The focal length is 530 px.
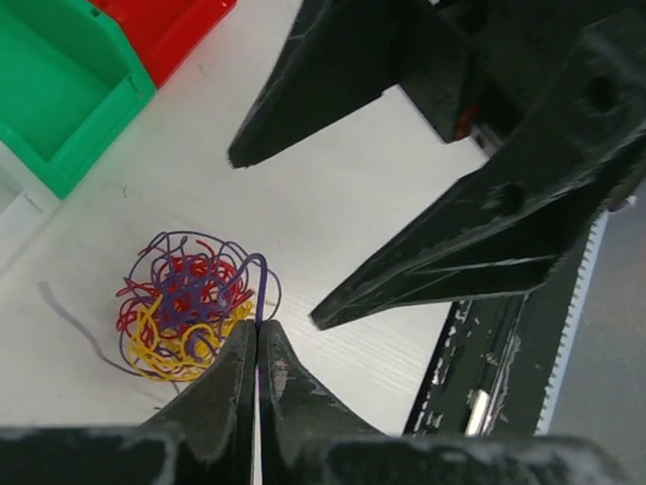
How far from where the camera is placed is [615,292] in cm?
58.1

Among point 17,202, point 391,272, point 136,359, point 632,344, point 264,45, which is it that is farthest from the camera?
point 632,344

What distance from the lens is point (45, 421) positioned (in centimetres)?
36.1

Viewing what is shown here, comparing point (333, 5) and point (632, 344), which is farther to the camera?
point (632, 344)

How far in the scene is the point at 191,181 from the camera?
0.444 m

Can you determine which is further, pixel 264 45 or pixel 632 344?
pixel 632 344

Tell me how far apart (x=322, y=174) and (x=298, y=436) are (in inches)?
16.99

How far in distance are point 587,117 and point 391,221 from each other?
1.268ft

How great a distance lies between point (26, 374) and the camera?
0.363m

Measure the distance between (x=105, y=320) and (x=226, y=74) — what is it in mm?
246

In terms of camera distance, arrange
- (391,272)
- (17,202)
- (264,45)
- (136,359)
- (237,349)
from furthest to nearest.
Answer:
(264,45)
(136,359)
(17,202)
(391,272)
(237,349)

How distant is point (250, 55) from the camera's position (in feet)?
1.622

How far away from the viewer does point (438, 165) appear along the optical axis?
541mm

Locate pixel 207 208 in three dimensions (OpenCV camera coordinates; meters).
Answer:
(-0.101, -0.029, 0.444)

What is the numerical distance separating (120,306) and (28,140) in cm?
15.4

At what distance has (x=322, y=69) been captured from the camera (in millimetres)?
197

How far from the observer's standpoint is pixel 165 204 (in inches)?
16.99

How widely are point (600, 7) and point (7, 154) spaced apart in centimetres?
34.1

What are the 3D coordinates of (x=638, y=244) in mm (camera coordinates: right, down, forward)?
(340, 4, 609)

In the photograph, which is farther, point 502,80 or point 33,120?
point 33,120

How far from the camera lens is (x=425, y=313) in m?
0.497

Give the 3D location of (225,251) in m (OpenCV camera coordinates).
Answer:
(-0.084, 0.007, 0.440)

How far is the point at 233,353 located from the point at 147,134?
14.77 inches
